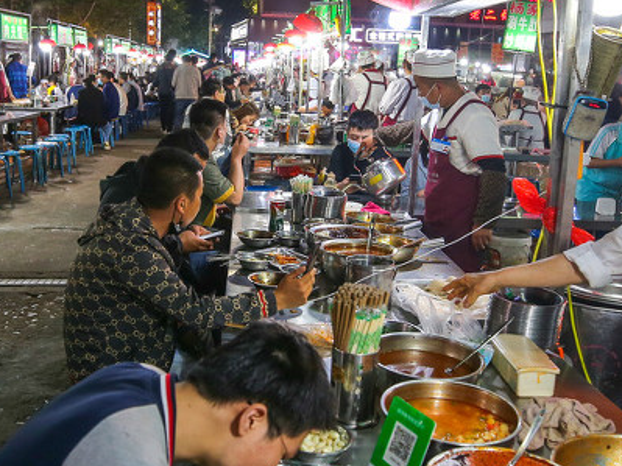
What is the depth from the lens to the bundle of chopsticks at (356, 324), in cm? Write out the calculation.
Edges: (360, 283), (360, 356)
True size across the view: about 25.1 cm
Size in pixels = 356 - 283 = 73 px
Focal length: about 690 px
Distance from the camera = focal length * true size / size in pixels = 690 * 25.1 / 73 = 237.2 cm
